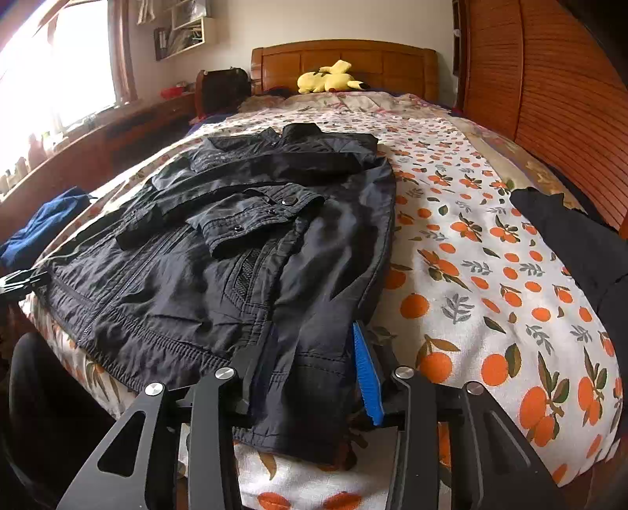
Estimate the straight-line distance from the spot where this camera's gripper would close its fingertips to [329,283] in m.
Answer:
0.051

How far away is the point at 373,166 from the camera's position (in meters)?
0.355

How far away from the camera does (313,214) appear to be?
0.252m

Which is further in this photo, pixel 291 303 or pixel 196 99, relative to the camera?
pixel 196 99

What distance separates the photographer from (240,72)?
1.309 meters

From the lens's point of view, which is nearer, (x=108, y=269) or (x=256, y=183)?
(x=108, y=269)

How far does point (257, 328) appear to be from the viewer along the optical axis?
0.155 meters

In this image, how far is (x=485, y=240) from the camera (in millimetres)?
246

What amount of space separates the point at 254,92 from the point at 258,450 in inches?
85.42

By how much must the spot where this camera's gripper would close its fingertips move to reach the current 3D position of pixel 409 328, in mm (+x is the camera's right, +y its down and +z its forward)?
(60, 3, 14)

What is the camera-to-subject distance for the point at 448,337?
13.1 centimetres

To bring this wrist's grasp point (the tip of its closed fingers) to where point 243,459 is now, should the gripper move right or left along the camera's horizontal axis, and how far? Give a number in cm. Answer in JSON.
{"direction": "left", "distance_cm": 4.4}

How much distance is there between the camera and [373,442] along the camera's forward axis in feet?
0.347

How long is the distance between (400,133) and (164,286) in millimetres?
745

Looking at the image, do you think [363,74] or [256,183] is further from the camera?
[363,74]

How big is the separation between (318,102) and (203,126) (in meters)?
0.717

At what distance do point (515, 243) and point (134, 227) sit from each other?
51.2 centimetres

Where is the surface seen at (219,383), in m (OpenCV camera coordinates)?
(-0.031, 0.038, 0.068)

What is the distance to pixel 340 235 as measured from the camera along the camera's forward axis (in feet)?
0.696

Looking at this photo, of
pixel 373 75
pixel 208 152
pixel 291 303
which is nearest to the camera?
pixel 291 303

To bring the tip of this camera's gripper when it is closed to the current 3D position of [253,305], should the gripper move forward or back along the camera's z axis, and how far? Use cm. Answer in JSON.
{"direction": "forward", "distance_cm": 3.9}

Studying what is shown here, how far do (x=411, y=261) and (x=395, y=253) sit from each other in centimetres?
1.8

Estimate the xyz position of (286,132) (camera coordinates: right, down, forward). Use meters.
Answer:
(-0.072, -0.346, 0.548)

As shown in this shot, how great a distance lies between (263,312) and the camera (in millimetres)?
163

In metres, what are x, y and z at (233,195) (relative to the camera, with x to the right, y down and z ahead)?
(-0.107, -0.094, 0.297)

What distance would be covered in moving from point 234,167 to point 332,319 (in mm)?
307

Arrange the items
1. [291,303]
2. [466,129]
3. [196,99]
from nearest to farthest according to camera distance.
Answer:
[291,303] < [466,129] < [196,99]
